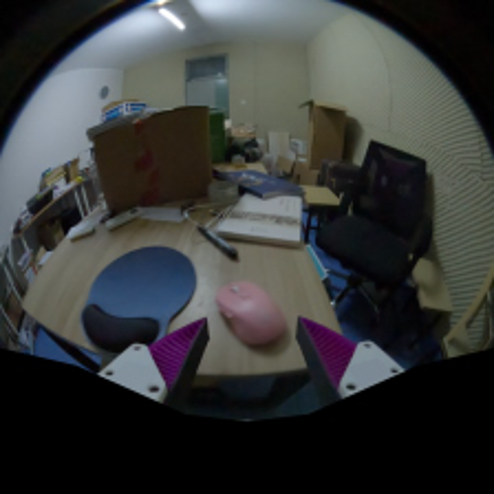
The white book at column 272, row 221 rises 1.7 centimetres from the table.
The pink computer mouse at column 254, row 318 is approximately 5.8 centimetres in width.
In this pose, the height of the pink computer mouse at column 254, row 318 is 3.7 centimetres.
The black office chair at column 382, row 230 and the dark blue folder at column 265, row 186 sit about 80.9 centimetres from each other.
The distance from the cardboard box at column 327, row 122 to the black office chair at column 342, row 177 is 67.4 centimetres.
